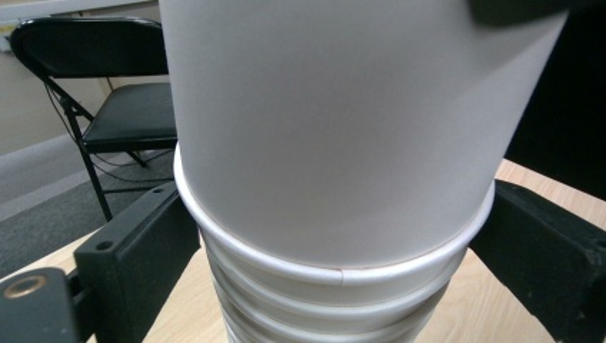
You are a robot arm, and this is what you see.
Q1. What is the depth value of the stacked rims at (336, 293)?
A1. 6.2 centimeters

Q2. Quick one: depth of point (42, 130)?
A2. 119.6 centimeters

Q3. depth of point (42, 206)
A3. 128.1 centimeters

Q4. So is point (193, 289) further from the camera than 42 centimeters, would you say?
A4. no

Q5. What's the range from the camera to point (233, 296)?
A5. 7.5 centimeters

